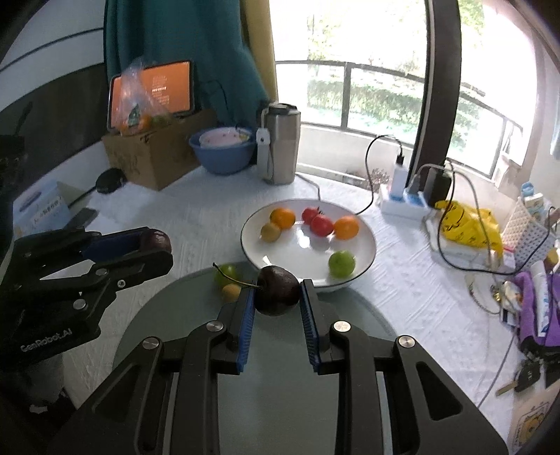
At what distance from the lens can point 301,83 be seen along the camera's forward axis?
5.241ft

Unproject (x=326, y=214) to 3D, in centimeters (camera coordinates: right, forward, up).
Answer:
(7.9, 33.3, 2.3)

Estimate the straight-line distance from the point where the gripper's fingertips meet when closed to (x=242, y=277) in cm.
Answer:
13.9

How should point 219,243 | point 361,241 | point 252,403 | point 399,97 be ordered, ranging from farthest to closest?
point 399,97 > point 219,243 > point 361,241 > point 252,403

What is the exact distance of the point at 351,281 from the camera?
8.45 inches

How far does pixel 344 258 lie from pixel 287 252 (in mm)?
80

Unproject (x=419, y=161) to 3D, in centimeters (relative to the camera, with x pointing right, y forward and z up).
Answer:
(31.4, 38.1, 14.8)

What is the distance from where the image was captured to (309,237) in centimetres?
30.8

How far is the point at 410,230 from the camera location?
32.3 centimetres

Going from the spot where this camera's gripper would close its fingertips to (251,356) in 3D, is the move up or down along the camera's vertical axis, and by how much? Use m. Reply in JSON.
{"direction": "down", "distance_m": 0.087}

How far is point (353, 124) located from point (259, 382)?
193.5cm

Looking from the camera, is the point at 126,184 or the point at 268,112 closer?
the point at 268,112

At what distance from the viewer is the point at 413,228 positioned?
1.069 ft

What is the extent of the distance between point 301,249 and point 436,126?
15.69 inches

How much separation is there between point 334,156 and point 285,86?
807 mm

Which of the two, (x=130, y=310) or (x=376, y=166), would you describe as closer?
(x=130, y=310)

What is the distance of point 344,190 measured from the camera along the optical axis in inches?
16.87

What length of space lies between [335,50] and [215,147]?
5.633ft

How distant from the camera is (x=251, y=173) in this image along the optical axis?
0.48m

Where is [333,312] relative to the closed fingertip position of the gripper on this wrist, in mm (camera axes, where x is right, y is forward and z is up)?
(25, -37, -2)

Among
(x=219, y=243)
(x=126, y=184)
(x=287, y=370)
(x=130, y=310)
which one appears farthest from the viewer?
(x=126, y=184)

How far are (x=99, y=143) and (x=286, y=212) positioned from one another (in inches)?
22.89

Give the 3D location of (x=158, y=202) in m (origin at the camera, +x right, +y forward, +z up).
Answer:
(-0.244, 0.393, 0.055)

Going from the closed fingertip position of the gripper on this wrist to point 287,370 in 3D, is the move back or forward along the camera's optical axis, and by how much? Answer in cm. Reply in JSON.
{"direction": "forward", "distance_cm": 4.0}

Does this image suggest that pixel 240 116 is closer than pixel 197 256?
No

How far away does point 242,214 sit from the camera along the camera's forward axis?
36.3 centimetres

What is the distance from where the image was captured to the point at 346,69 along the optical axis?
4.476ft
